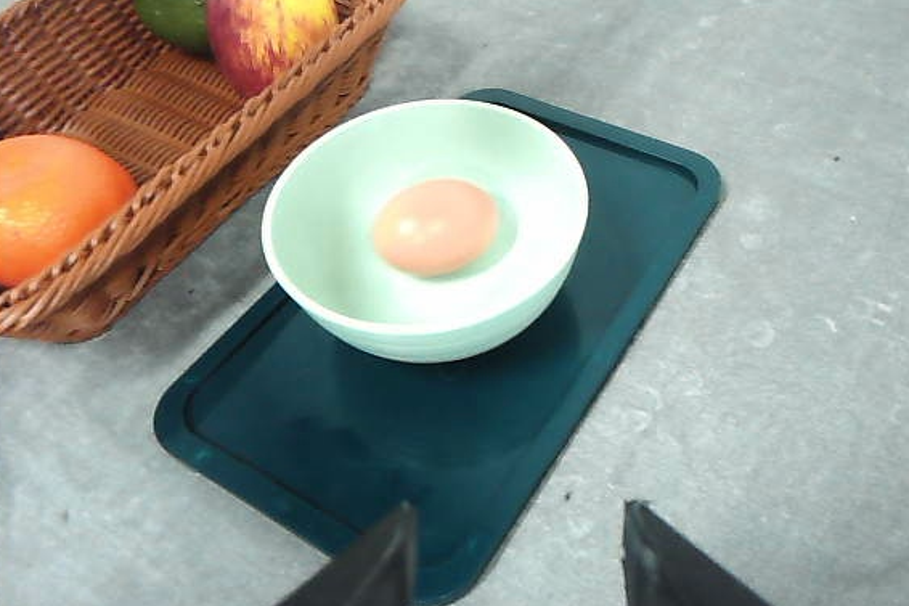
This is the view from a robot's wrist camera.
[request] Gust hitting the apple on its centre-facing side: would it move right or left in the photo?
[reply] left
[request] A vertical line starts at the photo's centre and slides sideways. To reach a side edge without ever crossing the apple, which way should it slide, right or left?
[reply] right
